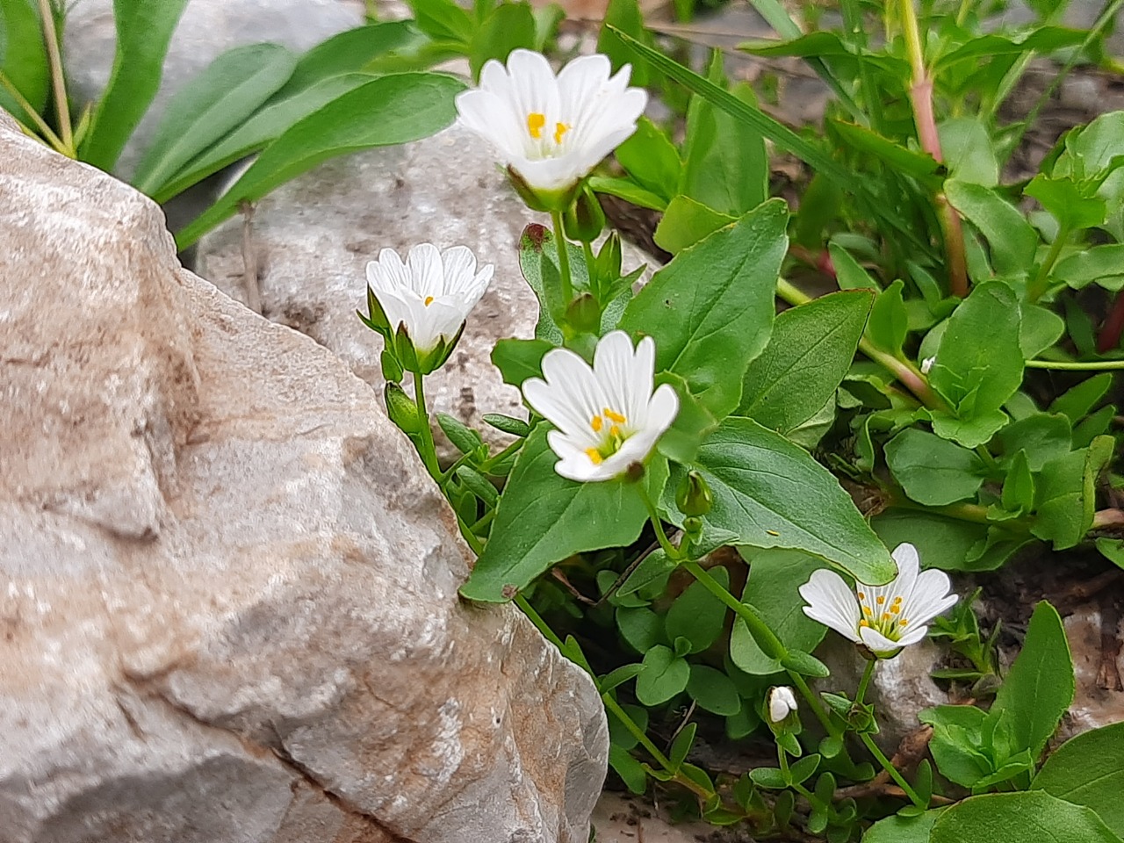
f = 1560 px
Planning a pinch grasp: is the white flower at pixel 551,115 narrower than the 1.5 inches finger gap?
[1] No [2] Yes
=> 2
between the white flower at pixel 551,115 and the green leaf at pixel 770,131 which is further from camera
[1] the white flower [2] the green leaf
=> 2
